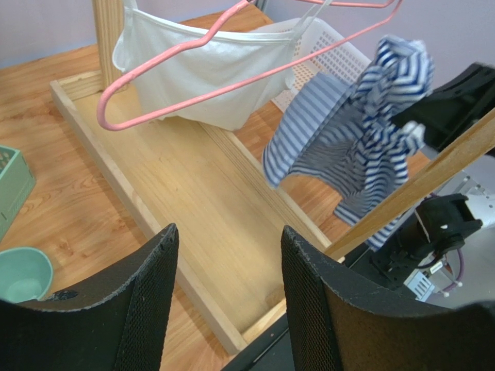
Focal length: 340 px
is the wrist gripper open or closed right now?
The gripper is open, with a clear gap between its two black fingers.

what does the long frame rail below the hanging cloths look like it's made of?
It looks like it's made of light-colored wood.

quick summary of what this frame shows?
An open black gripper faces a wooden frame with a pink hanger, a white cloth and a blue striped cloth being held by another black robot gripper, with a green bowl off to the left.

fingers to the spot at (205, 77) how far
The fingertips are 36.7 centimeters from the spot at (205, 77).

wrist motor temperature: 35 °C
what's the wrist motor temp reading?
35 °C

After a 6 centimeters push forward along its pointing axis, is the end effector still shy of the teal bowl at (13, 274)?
yes

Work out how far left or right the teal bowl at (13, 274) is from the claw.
I'd say 30.4 centimeters left.

